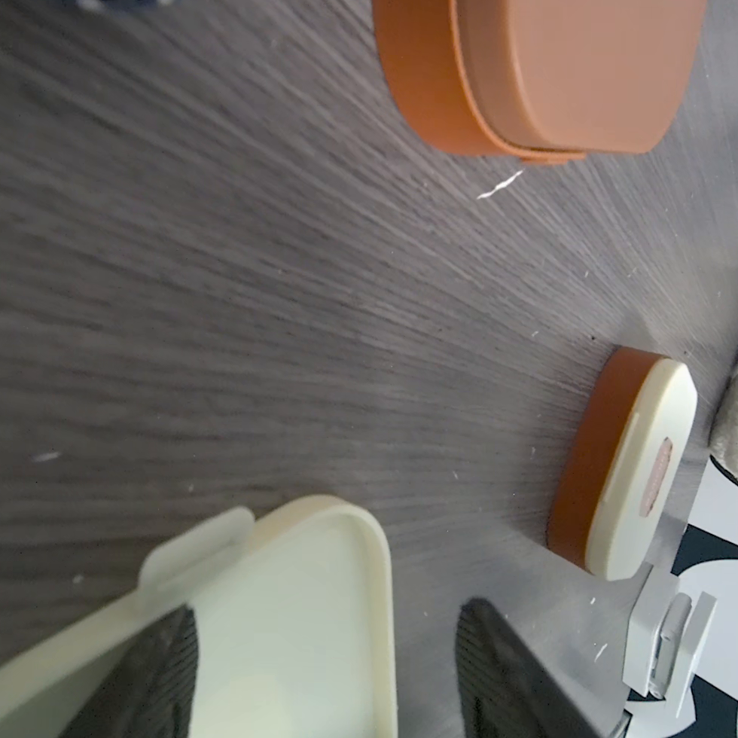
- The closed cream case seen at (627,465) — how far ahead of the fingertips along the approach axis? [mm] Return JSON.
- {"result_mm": 117}
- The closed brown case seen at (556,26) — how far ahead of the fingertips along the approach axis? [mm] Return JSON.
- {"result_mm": 42}
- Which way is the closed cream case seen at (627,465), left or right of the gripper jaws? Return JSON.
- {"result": "right"}
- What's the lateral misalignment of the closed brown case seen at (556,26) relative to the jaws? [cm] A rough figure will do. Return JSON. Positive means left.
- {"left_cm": -4}
